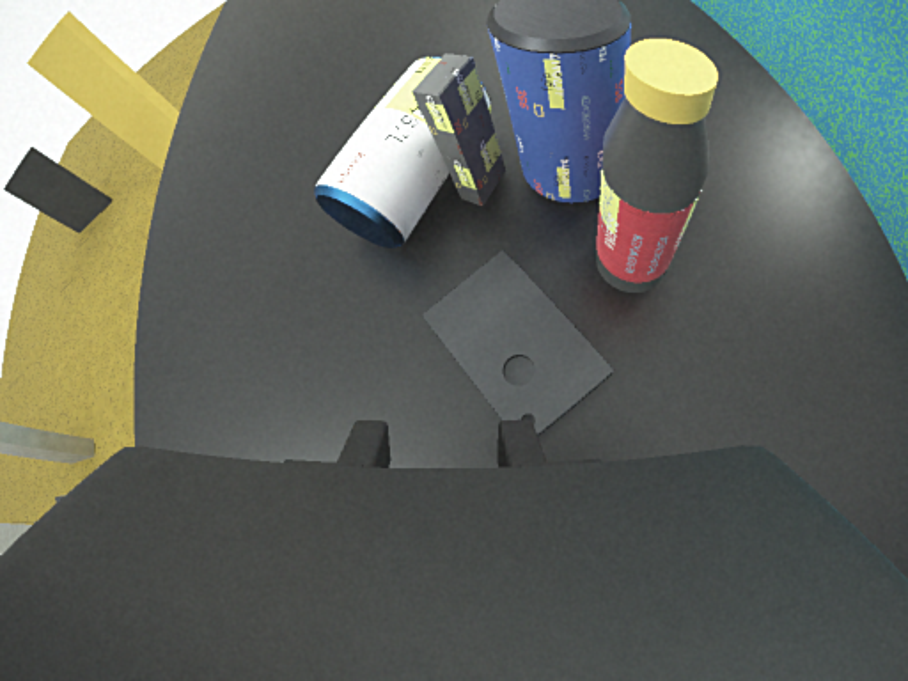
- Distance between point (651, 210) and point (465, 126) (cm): 11.0 cm
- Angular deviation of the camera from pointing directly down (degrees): 22°
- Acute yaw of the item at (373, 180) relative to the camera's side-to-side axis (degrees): 59°
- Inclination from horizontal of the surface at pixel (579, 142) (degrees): 90°
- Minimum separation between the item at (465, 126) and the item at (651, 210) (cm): 7.8 cm
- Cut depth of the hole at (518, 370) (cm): 0.5 cm
